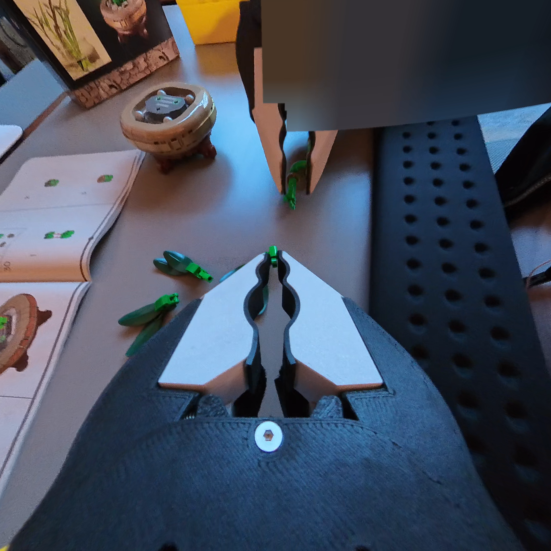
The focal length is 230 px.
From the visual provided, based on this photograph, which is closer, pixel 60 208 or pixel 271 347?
pixel 271 347

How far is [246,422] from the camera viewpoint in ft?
0.172

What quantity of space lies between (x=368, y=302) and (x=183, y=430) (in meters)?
0.164

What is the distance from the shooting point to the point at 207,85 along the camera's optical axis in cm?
36.1

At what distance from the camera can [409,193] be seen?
201mm

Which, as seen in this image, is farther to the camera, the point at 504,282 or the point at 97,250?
the point at 97,250

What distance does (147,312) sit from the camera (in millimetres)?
193

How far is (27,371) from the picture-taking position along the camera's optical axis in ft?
0.618

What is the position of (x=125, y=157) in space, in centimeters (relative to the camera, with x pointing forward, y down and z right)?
(30.1, -15.3, -19.5)

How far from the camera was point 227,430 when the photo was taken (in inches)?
2.01

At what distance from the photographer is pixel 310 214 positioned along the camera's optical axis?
0.229m

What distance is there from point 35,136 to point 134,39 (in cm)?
21.3

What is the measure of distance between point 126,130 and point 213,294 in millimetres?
248

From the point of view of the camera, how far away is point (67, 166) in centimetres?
30.8

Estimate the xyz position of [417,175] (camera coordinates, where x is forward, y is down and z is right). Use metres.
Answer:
(0.208, -0.090, 0.128)

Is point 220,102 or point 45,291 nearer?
point 45,291

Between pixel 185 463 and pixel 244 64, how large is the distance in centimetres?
23.2
